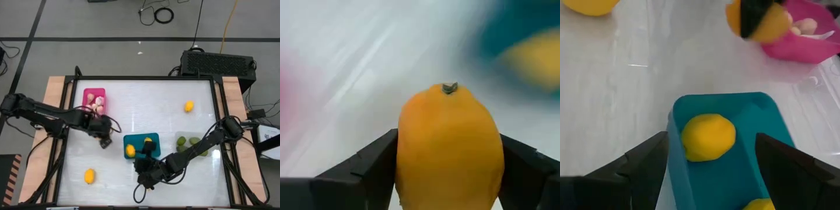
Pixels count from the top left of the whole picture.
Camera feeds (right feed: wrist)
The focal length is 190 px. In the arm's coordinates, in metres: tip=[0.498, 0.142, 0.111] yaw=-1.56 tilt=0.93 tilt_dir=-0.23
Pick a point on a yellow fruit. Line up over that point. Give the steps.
Yellow fruit: pixel (708, 136)
Going straight down, the gripper lands at: (689, 160)
Gap right in the image ≈ 0.021 m
Gap up in the image ≈ 0.028 m
Image right, in the arm's axes = (cos(yaw), sin(yaw)) = (cos(-1.56), sin(-1.56)) = (0.011, -1.000)
Image up, in the arm's axes = (-sin(yaw), cos(yaw)) = (1.000, 0.011)
Move = gap right × image right + gap up × image up = 0.021 × (0.011, -1.000) + 0.028 × (1.000, 0.011) = (0.028, -0.021) m
Goal = tip + move = (0.498, 0.142) + (0.028, -0.021) = (0.526, 0.121) m
Distance to move = √(0.028² + (-0.021)²) = 0.035 m
Lined up to begin with (within 0.02 m)? 0.035 ≥ 0.02, so no
